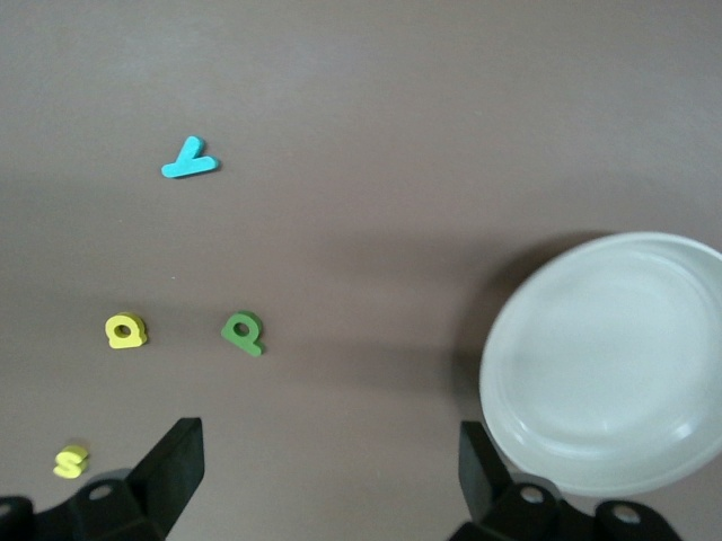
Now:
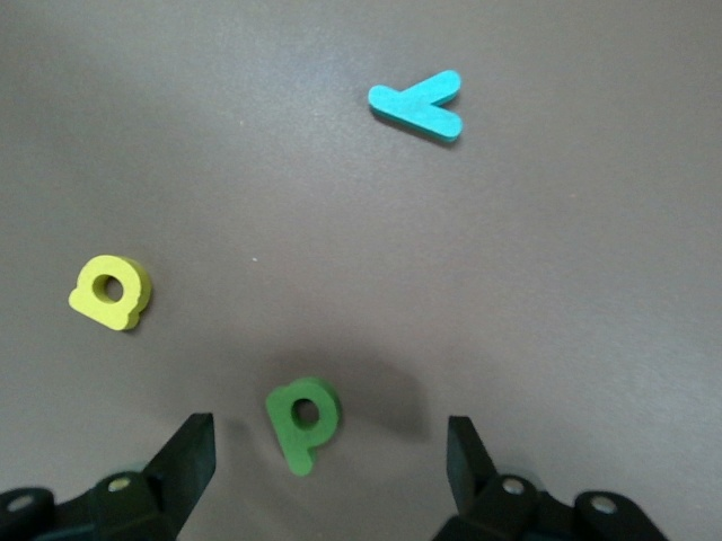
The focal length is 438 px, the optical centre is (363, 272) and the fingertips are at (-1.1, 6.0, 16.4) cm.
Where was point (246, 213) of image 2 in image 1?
[154, 260]
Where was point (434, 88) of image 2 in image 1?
[189, 150]
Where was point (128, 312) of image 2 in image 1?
[138, 335]
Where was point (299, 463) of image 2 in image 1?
[254, 351]
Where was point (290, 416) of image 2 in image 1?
[236, 334]
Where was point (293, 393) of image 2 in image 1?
[231, 324]
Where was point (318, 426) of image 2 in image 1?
[250, 331]
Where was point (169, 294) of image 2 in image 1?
[150, 316]
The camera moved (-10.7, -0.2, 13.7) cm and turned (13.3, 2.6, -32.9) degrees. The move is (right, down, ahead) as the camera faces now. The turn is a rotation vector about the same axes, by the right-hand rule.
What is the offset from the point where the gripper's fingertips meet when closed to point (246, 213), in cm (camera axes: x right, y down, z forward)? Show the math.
Match in image 1: (154, 260)
Lens distortion: small
With the camera's turn undone = (154, 260) rotated by (-13.3, -2.6, 32.9) degrees = (145, 238)
Disparity in x = 145 - 246 = -101 px
Pixels from centre = 145 - 363 = -218 px
Depth = (focal length * move right - pixels from centre * move ahead) / disparity = (438 * (-10.7) - (-218) * 13.7) / (-101) = (-4686.6 - (-2986.6)) / (-101) = -1700 / (-101) = 16.8 cm
Right of the camera = (x - centre x) * depth / focal length = (246 - 363) * 16.8 / 438 = -4.5 cm
Down from the camera = (y - centre y) * depth / focal length = (213 - 272) * 16.8 / 438 = -2.3 cm
Offset = (right, down, depth) - fingertips = (-4.5, -2.3, 16.8) - (-1.1, 6.0, 16.4) = (-3.4, -8.3, 0.4) cm
If I closed now, would that point be between the fingertips? no
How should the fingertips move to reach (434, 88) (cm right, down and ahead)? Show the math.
Match in image 1: (189, 150)
Lens distortion: small
With the camera's turn undone = (189, 150) rotated by (-13.3, -2.6, 32.9) degrees = (241, 172)
Disparity in x = 241 - 434 = -193 px
Pixels from centre = 241 - 363 = -122 px
Depth = (focal length * move right - pixels from centre * move ahead) / disparity = (438 * (-10.7) - (-122) * 13.7) / (-193) = (-4686.6 - (-1671.4)) / (-193) = -3015.2 / (-193) = 15.6 cm
Right of the camera = (x - centre x) * depth / focal length = (434 - 363) * 15.6 / 438 = 2.5 cm
Down from the camera = (y - centre y) * depth / focal length = (88 - 272) * 15.6 / 438 = -6.6 cm
Offset = (right, down, depth) - fingertips = (2.5, -6.6, 15.6) - (-1.1, 6.0, 16.4) = (3.6, -12.6, -0.8) cm
If I closed now, would that point be between the fingertips? no
